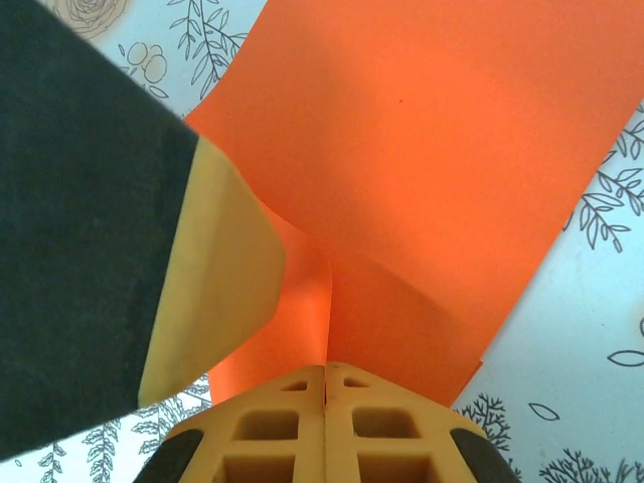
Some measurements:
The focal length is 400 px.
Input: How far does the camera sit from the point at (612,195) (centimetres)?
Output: 8.2 cm
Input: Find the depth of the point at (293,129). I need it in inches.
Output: 4.3 in
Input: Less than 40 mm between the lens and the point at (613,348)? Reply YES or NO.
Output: NO
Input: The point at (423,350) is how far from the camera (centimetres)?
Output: 9.0 cm
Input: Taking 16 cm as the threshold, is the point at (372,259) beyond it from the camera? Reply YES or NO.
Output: NO
